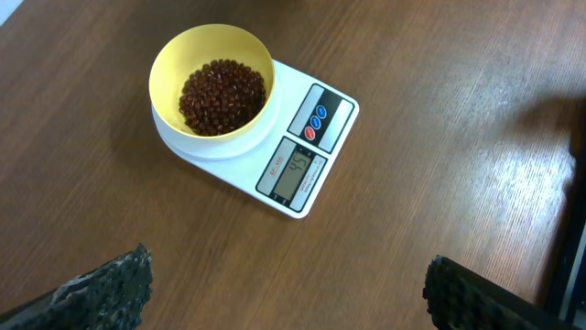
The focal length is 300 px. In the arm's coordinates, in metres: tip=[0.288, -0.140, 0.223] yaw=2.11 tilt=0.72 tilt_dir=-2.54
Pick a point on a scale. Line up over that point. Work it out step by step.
Scale: pixel (276, 161)
Spot straight below the gripper: (304, 253)
Error right in the picture ≈ -0.030 m
Error up in the picture ≈ 0.096 m
Picture right, in the arm's axes = (cos(yaw), sin(yaw)) = (cos(2.11), sin(2.11)) = (-0.513, 0.858)
Picture up, in the arm's axes = (-sin(yaw), cos(yaw)) = (-0.858, -0.513)
Move = error right × picture right + error up × picture up = -0.030 × (-0.513, 0.858) + 0.096 × (-0.858, -0.513) = (-0.067, -0.075) m
Target = tip + move = (0.288, -0.140) + (-0.067, -0.075) = (0.221, -0.215) m
Distance to move = √((-0.067)² + (-0.075)²) = 0.101 m
Lined up before moving (within 0.02 m)? 0.101 ≥ 0.02, so no
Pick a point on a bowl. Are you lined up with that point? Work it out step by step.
Bowl: pixel (212, 41)
Spot straight below the gripper: (304, 253)
Error right in the picture ≈ -0.093 m
Error up in the picture ≈ 0.212 m
Picture right, in the arm's axes = (cos(yaw), sin(yaw)) = (cos(2.11), sin(2.11)) = (-0.513, 0.858)
Picture up, in the arm's axes = (-sin(yaw), cos(yaw)) = (-0.858, -0.513)
Move = error right × picture right + error up × picture up = -0.093 × (-0.513, 0.858) + 0.212 × (-0.858, -0.513) = (-0.134, -0.189) m
Target = tip + move = (0.288, -0.140) + (-0.134, -0.189) = (0.154, -0.329) m
Distance to move = √((-0.134)² + (-0.189)²) = 0.232 m
Lined up (within 0.02 m)? 0.232 ≥ 0.02, so no
